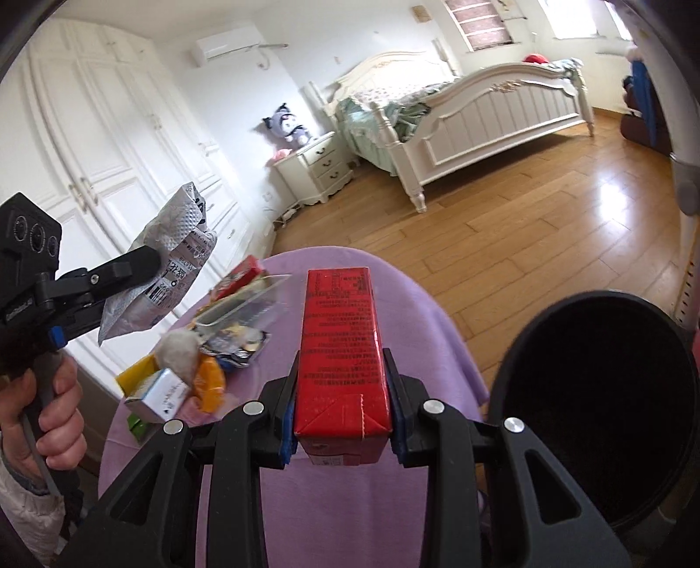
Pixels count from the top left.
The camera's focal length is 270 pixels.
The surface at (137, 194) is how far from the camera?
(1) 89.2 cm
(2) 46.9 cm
1
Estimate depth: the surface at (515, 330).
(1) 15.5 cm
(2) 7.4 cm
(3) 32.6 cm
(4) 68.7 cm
4
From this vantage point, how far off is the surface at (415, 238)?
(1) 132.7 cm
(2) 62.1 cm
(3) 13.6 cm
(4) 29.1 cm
1
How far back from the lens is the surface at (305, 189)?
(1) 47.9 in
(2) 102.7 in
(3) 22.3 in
2
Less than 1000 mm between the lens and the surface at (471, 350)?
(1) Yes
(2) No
1
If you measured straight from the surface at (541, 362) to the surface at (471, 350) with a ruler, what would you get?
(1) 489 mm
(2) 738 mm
1
